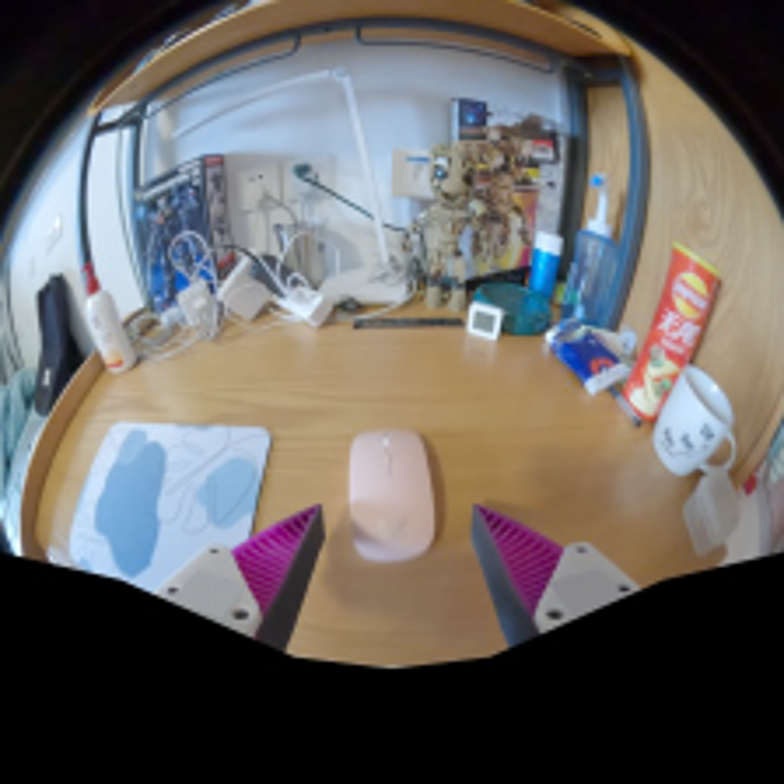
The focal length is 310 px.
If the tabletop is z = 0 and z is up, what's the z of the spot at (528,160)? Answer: It's 26.1 centimetres up.
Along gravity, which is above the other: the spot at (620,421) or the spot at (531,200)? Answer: The spot at (531,200) is higher.
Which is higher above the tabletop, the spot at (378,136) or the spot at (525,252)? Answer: It's the spot at (378,136).
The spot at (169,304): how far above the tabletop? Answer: Its height is 2.6 centimetres.
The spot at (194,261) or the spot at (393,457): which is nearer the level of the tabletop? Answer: The spot at (393,457) is lower.
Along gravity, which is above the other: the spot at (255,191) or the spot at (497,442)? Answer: The spot at (255,191) is higher.
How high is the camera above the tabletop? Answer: It's 21.6 centimetres up.
